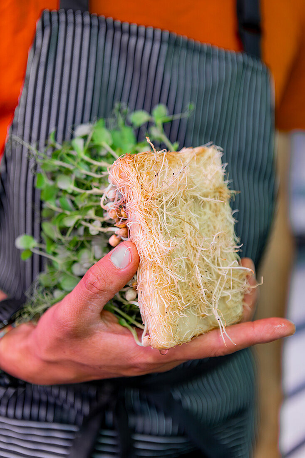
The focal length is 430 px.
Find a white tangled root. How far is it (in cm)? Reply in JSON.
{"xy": [179, 242], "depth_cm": 26.1}
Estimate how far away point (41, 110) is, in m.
0.36
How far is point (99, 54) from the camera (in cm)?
36.5
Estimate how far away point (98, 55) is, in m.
0.36
